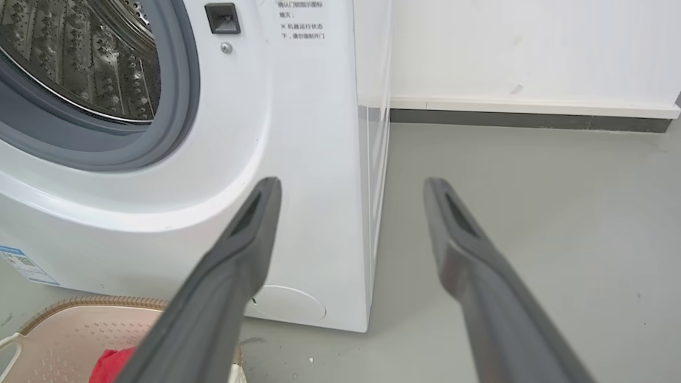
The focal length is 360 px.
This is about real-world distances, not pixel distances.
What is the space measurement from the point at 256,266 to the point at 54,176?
0.482 metres

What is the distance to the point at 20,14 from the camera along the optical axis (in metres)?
0.509

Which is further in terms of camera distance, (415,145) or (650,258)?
(415,145)

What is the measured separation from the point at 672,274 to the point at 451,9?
25.28 inches

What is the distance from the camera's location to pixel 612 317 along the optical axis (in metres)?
0.558

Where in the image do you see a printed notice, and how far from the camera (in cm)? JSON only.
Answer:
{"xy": [296, 2], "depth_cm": 22.6}

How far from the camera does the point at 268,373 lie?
55.2cm

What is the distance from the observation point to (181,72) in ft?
0.981

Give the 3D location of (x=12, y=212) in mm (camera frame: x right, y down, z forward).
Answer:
(-439, 29, 481)

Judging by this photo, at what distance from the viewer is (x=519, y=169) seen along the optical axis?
811mm

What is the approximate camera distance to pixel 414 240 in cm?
70.2

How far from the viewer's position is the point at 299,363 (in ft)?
1.834

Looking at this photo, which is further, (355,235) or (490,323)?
(355,235)

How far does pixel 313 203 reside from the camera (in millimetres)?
362

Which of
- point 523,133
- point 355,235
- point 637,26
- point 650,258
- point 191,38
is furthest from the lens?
point 523,133

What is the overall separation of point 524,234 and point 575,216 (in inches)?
4.63

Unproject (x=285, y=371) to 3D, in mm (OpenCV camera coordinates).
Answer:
(-82, 265, 553)

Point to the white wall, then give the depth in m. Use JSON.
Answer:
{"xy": [540, 2], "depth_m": 0.704}

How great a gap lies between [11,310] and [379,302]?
0.661 metres
